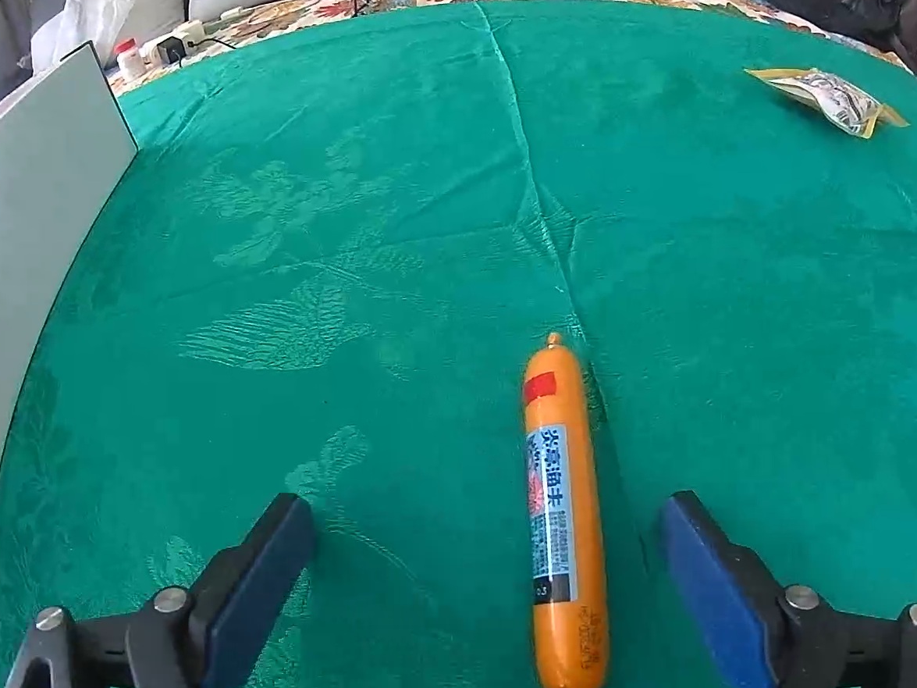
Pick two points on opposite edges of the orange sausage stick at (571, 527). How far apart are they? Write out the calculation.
Physical span ~ 1.6 cm
Opposite edges: (530, 530), (599, 526)
Span in pixels = sqrt((599 - 530)**2 + (530 - 526)**2) = 69 px
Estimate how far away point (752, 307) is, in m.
0.153
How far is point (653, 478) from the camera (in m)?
0.122
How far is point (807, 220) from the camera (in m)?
0.180
